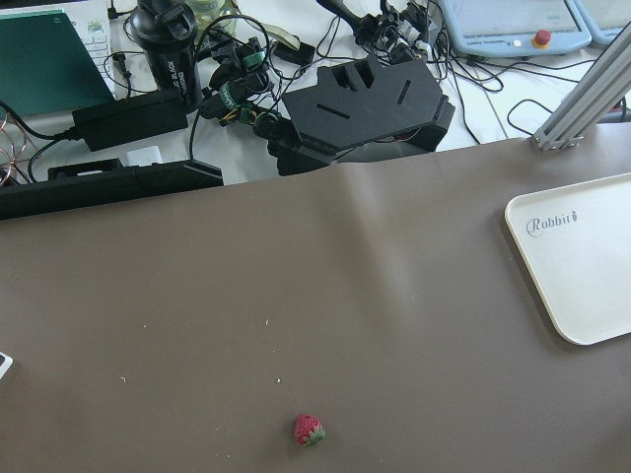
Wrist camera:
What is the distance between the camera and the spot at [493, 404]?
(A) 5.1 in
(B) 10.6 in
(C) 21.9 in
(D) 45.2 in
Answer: (C)
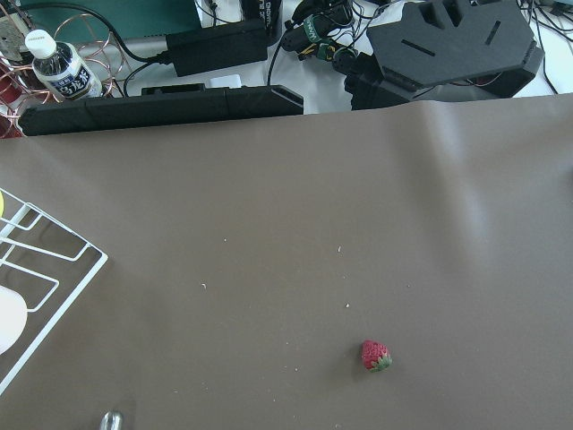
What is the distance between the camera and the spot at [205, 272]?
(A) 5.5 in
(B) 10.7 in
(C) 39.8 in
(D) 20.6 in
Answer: (D)
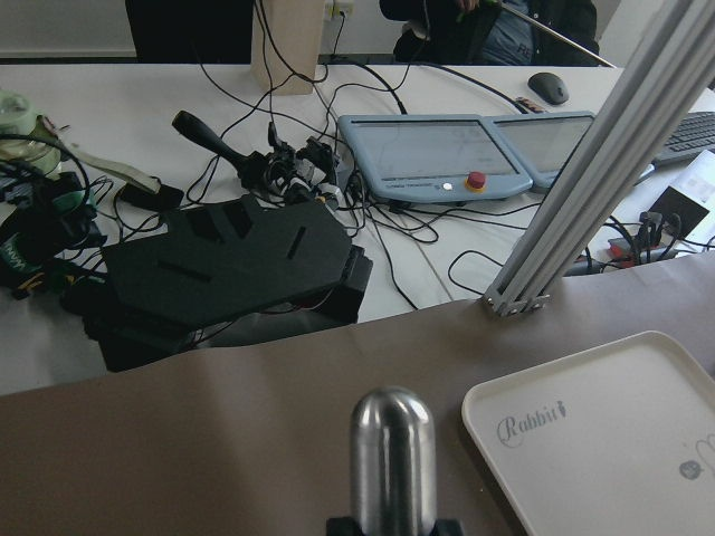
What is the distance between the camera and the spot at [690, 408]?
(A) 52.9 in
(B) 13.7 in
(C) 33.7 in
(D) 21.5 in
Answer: (D)
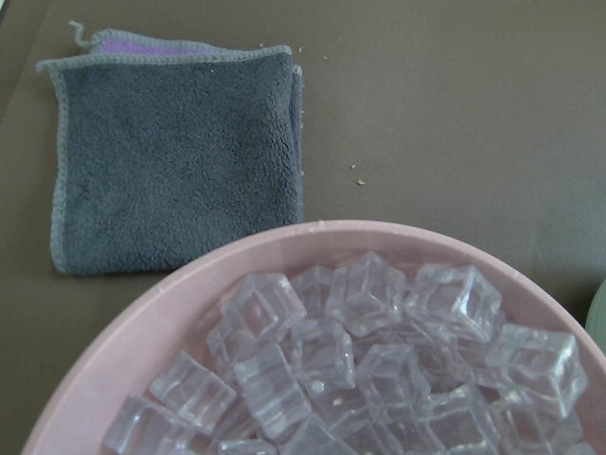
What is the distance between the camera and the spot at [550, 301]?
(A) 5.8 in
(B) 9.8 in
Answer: (A)
